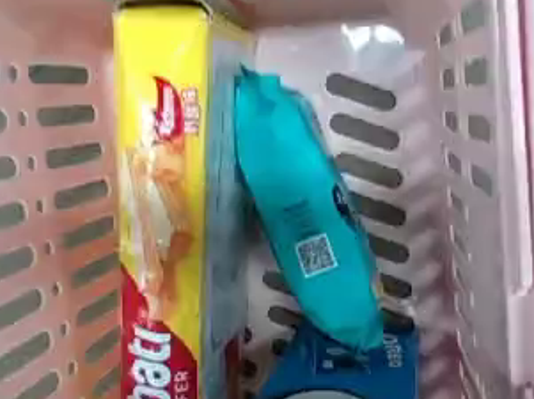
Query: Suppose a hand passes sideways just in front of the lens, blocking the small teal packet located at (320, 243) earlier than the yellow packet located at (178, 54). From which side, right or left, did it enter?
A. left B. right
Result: B
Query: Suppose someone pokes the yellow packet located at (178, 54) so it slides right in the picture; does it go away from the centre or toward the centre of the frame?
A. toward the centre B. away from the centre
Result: A
